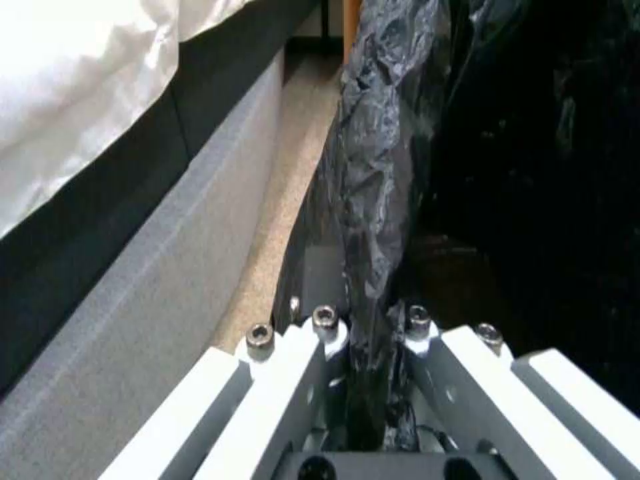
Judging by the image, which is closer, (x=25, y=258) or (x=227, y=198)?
(x=25, y=258)

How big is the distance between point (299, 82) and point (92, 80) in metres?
0.96

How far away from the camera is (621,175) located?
0.548ft

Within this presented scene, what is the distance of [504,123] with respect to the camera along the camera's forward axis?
19.3 cm

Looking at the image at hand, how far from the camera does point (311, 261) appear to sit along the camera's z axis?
113mm

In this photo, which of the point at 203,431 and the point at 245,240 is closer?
the point at 203,431

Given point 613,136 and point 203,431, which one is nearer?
point 203,431

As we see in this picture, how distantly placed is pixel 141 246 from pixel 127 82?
0.474ft

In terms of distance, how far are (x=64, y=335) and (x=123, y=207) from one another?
0.11 metres

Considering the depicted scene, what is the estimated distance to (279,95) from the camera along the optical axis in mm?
822

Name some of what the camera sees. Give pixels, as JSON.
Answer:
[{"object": "crinkled black liner", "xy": [373, 166]}]

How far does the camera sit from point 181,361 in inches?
17.14

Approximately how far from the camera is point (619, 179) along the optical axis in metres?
0.17

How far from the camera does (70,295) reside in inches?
11.50

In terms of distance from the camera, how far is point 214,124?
1.677 feet

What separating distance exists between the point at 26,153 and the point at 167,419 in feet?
0.70

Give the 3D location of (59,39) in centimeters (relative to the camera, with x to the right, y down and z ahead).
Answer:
(-15.7, -9.1, 19.5)

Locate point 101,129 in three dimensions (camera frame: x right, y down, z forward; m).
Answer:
(-0.178, -0.068, 0.263)
